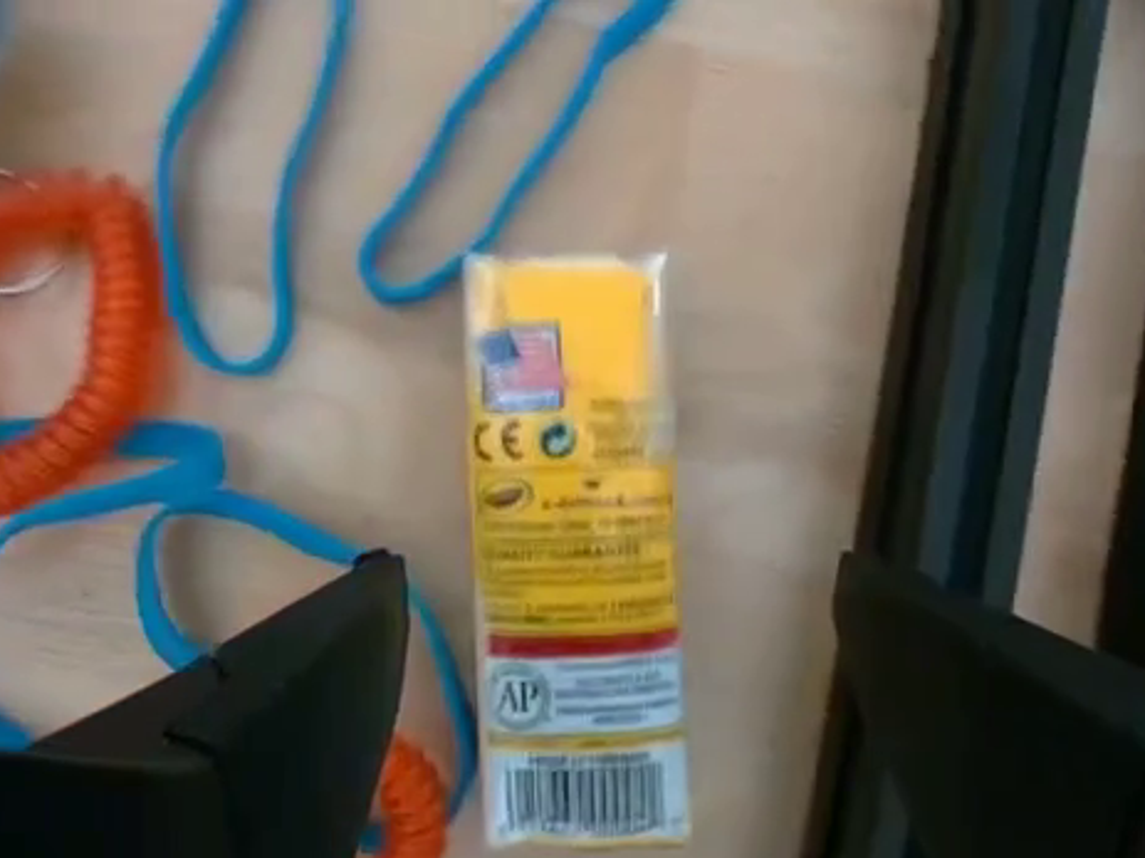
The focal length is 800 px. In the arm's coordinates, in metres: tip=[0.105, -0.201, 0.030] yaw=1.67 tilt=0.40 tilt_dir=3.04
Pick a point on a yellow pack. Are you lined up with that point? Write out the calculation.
Yellow pack: pixel (567, 535)
Going straight down, the gripper lands at: (603, 572)
Gap right in the image ≈ -0.005 m
Gap up in the image ≈ 0.006 m
Image right, in the arm's axes = (cos(yaw), sin(yaw)) = (cos(1.67), sin(1.67)) = (-0.099, 0.995)
Image up, in the arm's axes = (-sin(yaw), cos(yaw)) = (-0.995, -0.099)
Move = gap right × image right + gap up × image up = -0.005 × (-0.099, 0.995) + 0.006 × (-0.995, -0.099) = (-0.005, -0.006) m
Target = tip + move = (0.105, -0.201) + (-0.005, -0.006) = (0.100, -0.207) m
Distance to move = √((-0.005)² + (-0.006)²) = 0.008 m
Lined up (within 0.02 m)? 0.008 < 0.02, so yes
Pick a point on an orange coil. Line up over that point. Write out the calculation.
Orange coil: pixel (6, 335)
Going straight down, the gripper lands at: (603, 572)
Gap right in the image ≈ -0.098 m
Gap up in the image ≈ 0.038 m
Image right, in the arm's axes = (cos(yaw), sin(yaw)) = (cos(1.67), sin(1.67)) = (-0.099, 0.995)
Image up, in the arm's axes = (-sin(yaw), cos(yaw)) = (-0.995, -0.099)
Move = gap right × image right + gap up × image up = -0.098 × (-0.099, 0.995) + 0.038 × (-0.995, -0.099) = (-0.028, -0.101) m
Target = tip + move = (0.105, -0.201) + (-0.028, -0.101) = (0.077, -0.302) m
Distance to move = √((-0.028)² + (-0.101)²) = 0.105 m
Lined up before the move (within 0.02 m)? 0.105 ≥ 0.02, so no
